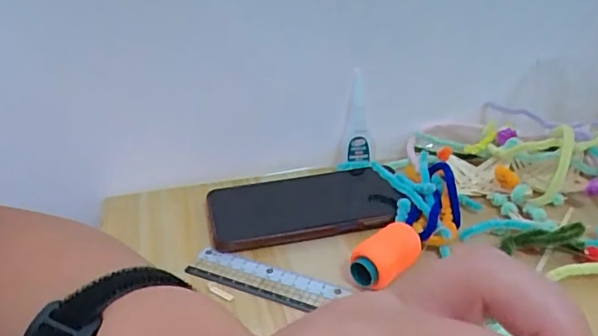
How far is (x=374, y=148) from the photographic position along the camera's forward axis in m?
0.476

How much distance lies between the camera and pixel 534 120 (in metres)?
0.475

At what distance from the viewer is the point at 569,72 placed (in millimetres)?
486

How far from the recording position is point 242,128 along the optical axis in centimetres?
35.9

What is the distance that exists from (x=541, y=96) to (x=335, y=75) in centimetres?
30.2

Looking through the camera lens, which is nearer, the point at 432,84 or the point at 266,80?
the point at 266,80

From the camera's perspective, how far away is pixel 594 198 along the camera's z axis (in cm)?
39.6

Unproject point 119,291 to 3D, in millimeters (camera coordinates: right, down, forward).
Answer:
(-74, 51, 201)

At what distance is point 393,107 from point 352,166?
7.8 centimetres

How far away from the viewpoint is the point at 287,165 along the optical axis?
45.2 centimetres

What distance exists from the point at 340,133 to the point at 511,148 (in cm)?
14.7

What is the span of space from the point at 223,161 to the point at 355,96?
12.8 cm

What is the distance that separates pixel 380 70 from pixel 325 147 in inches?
3.46

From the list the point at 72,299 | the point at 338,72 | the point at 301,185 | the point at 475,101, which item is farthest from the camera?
the point at 475,101

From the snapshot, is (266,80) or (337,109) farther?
(337,109)

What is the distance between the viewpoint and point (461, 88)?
0.490m

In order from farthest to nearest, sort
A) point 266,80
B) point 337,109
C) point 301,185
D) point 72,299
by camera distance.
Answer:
point 301,185, point 337,109, point 266,80, point 72,299

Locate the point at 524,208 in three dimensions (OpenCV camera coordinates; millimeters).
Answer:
(176, 32, 382)

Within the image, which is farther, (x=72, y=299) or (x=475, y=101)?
(x=475, y=101)

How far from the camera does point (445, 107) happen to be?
51.2 cm

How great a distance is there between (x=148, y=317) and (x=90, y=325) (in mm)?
27

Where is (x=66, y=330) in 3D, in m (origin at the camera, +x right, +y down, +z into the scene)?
(-0.092, 0.064, 0.193)

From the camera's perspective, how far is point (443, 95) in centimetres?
48.7
